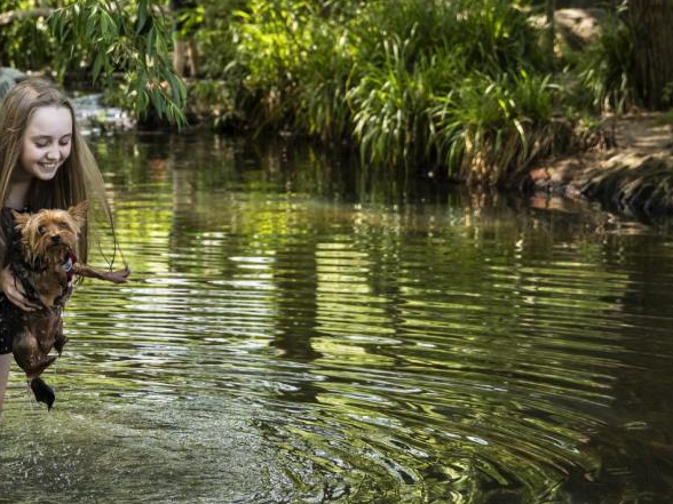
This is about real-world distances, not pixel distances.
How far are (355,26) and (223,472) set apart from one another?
14166 millimetres

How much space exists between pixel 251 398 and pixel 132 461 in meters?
1.16

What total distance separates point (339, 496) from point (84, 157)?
5.07 feet

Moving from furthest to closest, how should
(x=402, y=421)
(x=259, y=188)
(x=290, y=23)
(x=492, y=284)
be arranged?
(x=290, y=23) → (x=259, y=188) → (x=492, y=284) → (x=402, y=421)

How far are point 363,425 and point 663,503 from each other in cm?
146

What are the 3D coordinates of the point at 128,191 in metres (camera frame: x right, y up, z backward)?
(-2.08, 0.61, -15.84)

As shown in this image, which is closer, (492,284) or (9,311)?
(9,311)

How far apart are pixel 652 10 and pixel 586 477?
1165 centimetres

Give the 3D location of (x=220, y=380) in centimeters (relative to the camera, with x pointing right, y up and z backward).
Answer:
(-56, -62, -761)

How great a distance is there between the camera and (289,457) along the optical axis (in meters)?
6.27

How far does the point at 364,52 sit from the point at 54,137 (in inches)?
552

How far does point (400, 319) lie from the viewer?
926 cm

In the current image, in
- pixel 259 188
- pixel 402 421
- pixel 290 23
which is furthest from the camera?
pixel 290 23

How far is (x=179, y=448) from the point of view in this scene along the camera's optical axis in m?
6.37

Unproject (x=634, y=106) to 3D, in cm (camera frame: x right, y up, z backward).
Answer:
(332, 161, -1785)

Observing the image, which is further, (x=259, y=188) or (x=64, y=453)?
(x=259, y=188)

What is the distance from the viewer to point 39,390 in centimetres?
564

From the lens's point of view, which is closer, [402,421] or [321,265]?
[402,421]

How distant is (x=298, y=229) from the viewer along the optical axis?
43.5 feet

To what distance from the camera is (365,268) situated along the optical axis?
11285 mm

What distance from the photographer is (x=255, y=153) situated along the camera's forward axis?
786 inches

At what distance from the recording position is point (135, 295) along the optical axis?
32.6 feet

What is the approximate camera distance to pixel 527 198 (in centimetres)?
1590
